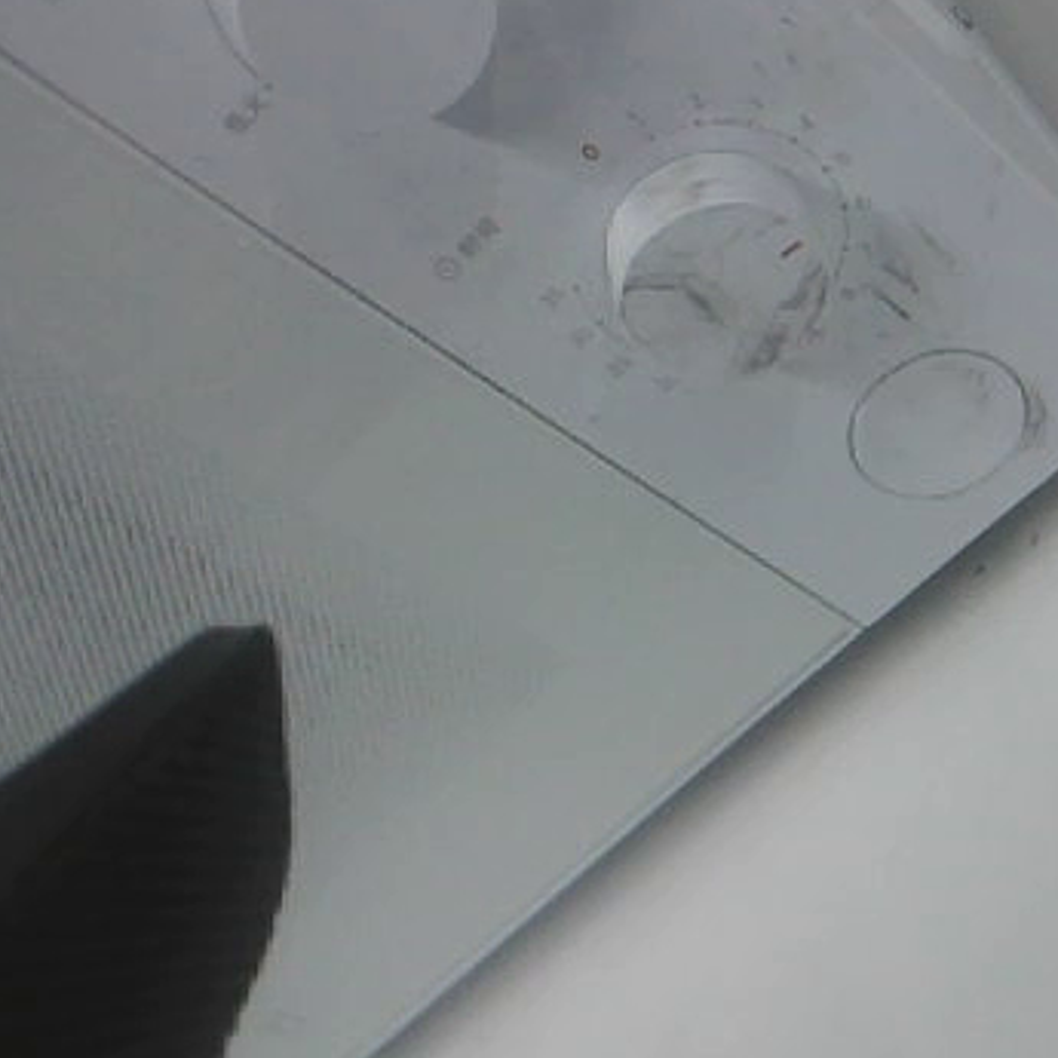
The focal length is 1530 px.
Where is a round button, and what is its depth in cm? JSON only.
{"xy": [946, 421], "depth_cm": 29.7}
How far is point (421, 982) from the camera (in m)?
0.365
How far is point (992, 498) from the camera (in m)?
0.310
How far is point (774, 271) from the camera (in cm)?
25.3
